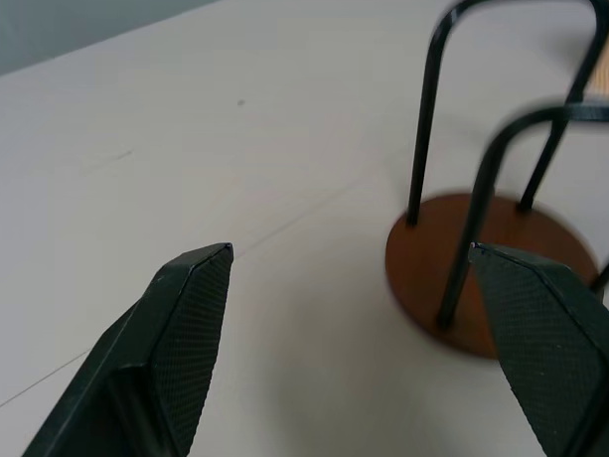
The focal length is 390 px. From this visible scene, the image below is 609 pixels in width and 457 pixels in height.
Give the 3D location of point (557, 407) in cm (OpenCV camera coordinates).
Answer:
(4.5, 3.2, 6.8)

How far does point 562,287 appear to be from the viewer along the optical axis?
0.070 meters

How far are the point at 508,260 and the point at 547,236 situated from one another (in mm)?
158

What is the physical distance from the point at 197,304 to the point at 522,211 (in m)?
0.214

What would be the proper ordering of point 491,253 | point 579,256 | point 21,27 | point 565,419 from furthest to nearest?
point 21,27 > point 579,256 > point 491,253 > point 565,419

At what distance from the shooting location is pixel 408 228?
0.231 m

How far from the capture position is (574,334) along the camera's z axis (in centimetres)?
6.4

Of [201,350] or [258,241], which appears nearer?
[201,350]

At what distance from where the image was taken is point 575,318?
0.064m

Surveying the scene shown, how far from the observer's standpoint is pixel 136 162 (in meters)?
0.324

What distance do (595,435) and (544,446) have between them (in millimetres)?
13

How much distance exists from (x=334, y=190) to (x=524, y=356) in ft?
0.653

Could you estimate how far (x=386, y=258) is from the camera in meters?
0.220

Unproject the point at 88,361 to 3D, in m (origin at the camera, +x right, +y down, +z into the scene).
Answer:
(-0.034, 0.021, 0.061)

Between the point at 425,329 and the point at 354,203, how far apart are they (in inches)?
3.91

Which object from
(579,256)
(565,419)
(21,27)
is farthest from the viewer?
(21,27)

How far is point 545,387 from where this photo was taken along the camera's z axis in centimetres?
7.1

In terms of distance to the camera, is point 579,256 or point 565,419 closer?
point 565,419

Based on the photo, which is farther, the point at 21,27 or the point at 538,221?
the point at 21,27

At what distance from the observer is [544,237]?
216 mm

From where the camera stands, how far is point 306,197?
268 millimetres

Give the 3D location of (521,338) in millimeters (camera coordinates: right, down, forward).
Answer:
(45, 23, 80)

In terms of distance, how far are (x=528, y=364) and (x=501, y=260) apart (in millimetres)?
23
